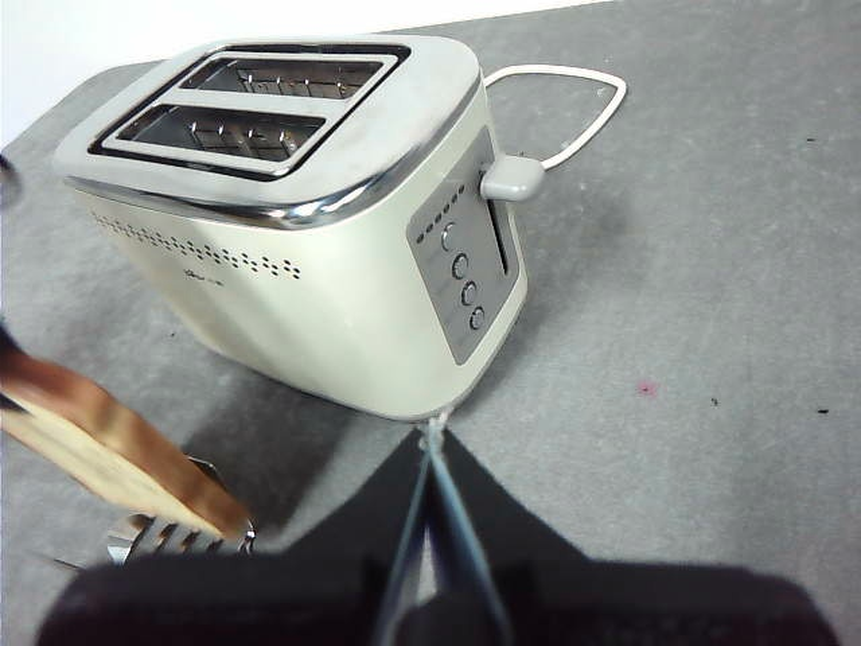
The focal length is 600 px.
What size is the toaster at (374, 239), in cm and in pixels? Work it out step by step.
Actual size ≈ 27.4 cm
Edge pixels: (203, 47), (486, 365)
Apparent size = sqrt((486 - 203)^2 + (365 - 47)^2) = 426 px
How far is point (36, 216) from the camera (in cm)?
70.8
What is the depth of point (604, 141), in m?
0.52
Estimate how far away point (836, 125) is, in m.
0.46
